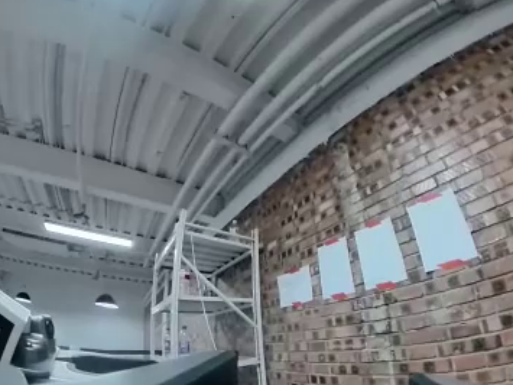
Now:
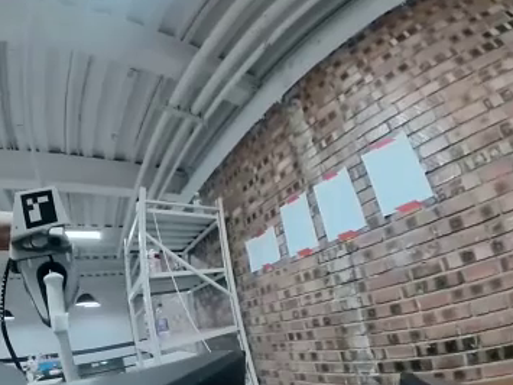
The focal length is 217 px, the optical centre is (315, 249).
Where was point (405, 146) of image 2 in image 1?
[451, 203]
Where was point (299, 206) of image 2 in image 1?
[338, 249]
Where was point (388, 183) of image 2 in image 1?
[431, 239]
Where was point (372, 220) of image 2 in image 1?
[413, 274]
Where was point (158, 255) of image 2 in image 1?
[188, 276]
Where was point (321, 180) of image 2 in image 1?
[363, 226]
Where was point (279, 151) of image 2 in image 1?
[322, 192]
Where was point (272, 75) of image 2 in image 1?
[319, 116]
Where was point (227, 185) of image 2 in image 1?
[265, 218]
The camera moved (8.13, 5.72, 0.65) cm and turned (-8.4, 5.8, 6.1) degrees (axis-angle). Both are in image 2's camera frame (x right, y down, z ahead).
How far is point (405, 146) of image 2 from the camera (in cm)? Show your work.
Match in image 1: (451, 203)
Lens distortion: too large to triangulate
Depth by eye ≈ 79.9 cm
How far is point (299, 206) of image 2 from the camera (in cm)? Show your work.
Match in image 1: (338, 249)
Lens distortion: small
Corrected for the turn = (338, 249) rotated by (8.4, -5.8, -6.1) degrees = (314, 216)
Disparity in x = 314 - 299 = 15 px
Pixels from centre = 314 - 315 = -1 px
Depth = (focal length × move right - pixels from centre × move ahead) / disparity = (217 × 8.13 - (-1) × 0.65) / 15 = (1764.21 - (-0.65)) / 15 = 1764.86 / 15 = 117.7 cm
